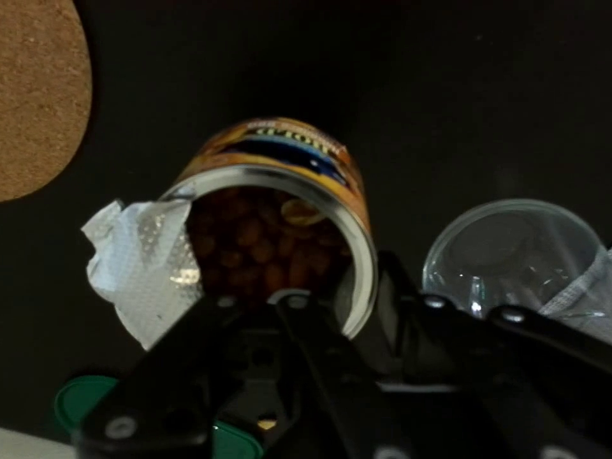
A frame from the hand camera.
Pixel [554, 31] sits 23 centimetres from the camera.
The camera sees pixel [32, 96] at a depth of 25 centimetres.
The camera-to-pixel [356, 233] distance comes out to 15 centimetres.
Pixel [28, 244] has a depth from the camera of 31 centimetres.
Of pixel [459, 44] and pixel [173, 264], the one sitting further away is pixel [459, 44].
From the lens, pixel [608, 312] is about 31 centimetres away.
